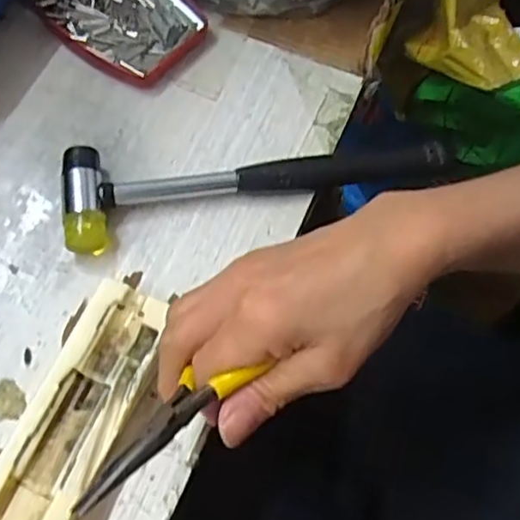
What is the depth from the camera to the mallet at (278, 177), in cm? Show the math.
Edge pixels: (61, 177), (456, 172)
Physical size across the line of sight ≈ 23.6 cm
Size in pixels = sqrt((456 - 61)^2 + (177 - 172)^2) = 395 px
Focal length ≈ 640 px
Depth = focal length * physical size / size in pixels = 640 * 23.6 / 395 = 38.2 cm
